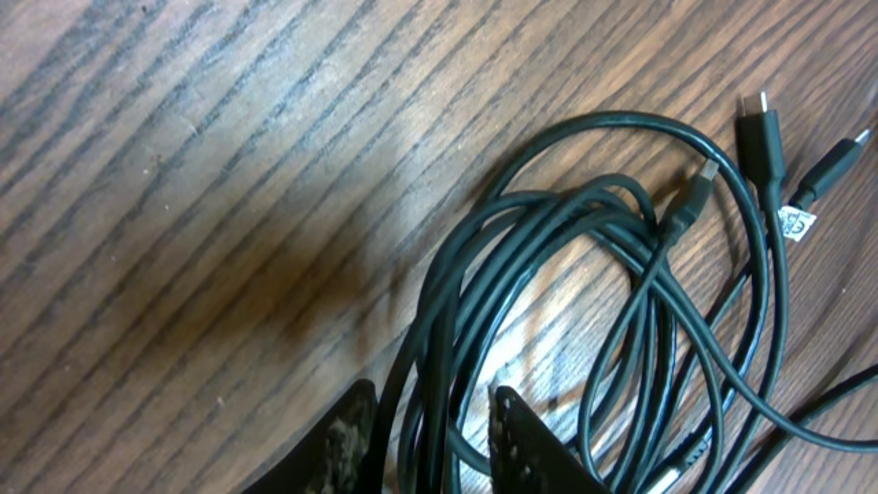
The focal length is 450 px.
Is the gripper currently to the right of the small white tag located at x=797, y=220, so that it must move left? no
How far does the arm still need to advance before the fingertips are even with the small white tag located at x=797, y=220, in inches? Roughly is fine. 3 inches
